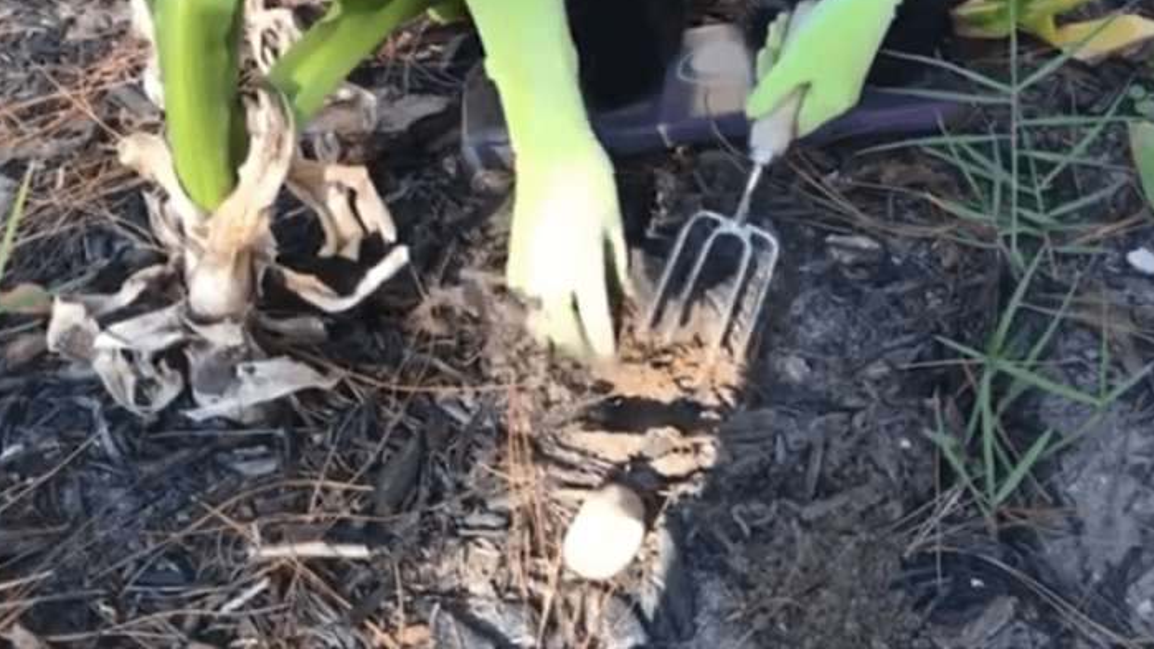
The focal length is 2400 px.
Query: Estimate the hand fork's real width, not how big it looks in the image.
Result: Around 0.07m
